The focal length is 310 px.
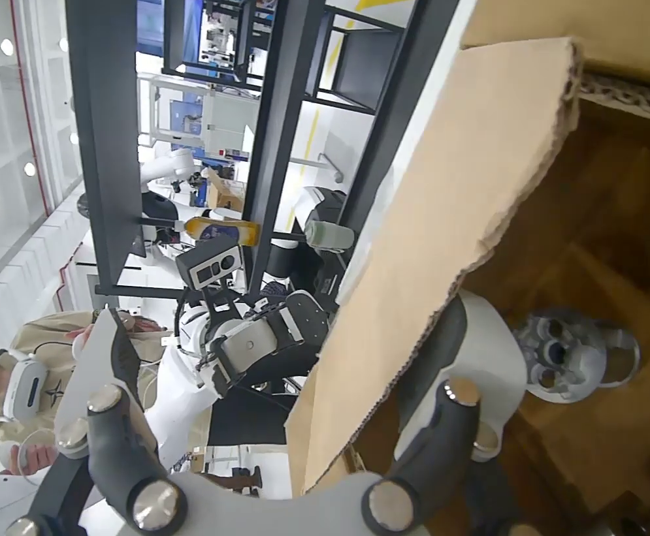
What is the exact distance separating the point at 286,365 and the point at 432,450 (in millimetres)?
946

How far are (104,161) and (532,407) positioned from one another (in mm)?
672

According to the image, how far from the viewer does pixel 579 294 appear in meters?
0.23

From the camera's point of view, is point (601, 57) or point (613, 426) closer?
point (601, 57)

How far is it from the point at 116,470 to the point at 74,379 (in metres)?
0.04

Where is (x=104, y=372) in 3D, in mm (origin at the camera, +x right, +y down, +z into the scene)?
(-61, 30, 80)

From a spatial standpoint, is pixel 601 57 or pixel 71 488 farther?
pixel 601 57

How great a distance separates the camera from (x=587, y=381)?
0.584ft

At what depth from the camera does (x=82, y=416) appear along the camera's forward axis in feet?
0.23

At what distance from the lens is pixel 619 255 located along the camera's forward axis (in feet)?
0.70

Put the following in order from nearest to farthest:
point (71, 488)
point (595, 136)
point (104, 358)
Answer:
point (71, 488) → point (104, 358) → point (595, 136)

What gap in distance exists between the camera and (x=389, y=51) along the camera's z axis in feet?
4.04

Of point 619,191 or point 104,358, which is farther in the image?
point 619,191

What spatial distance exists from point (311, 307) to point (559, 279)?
0.20m

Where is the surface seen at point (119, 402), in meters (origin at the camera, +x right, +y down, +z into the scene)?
(-0.049, 0.033, 0.070)

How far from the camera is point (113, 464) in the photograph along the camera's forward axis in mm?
58

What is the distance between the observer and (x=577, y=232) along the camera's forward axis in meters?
0.24

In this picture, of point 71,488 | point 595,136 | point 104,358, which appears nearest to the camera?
point 71,488

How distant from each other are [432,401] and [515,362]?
0.078 ft

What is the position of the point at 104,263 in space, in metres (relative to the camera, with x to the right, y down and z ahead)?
(-0.434, -0.005, 0.573)

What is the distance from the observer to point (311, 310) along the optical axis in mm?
310

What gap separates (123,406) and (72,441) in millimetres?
14

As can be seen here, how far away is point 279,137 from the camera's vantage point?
0.55 metres
